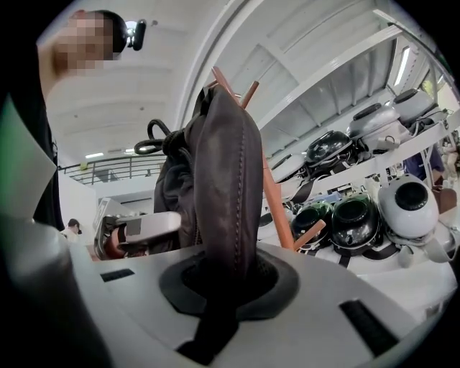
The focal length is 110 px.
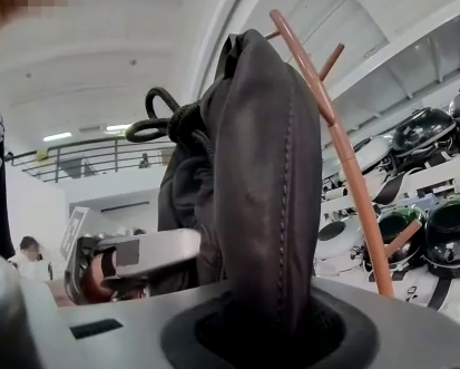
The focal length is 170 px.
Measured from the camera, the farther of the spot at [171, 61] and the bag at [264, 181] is the spot at [171, 61].
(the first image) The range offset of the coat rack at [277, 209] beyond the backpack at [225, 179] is 0.164m.
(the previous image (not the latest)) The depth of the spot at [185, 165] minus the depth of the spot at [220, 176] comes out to 0.055m.
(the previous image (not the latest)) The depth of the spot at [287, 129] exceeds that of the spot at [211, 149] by 0.642m.
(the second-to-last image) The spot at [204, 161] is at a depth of 0.079m.
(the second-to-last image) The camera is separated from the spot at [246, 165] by 0.080m.
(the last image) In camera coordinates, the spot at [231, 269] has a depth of 0.077m.
